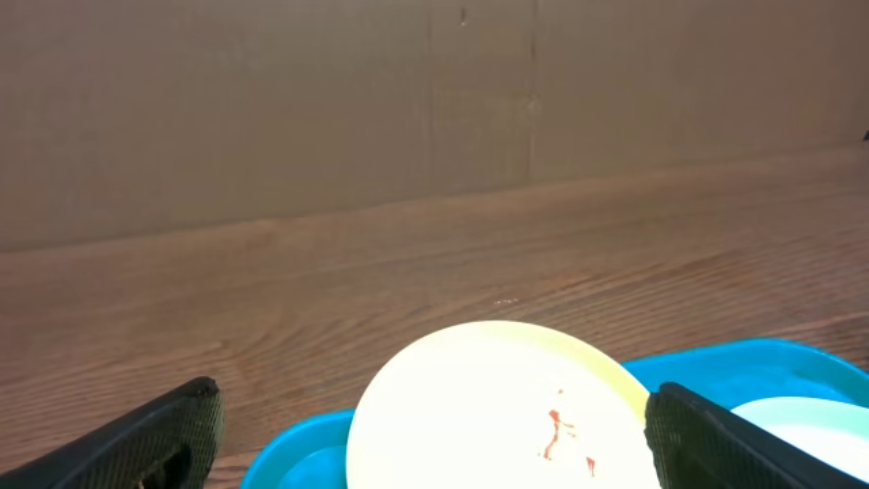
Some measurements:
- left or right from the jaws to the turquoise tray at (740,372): right
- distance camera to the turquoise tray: 32.2cm
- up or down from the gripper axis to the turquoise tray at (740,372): down
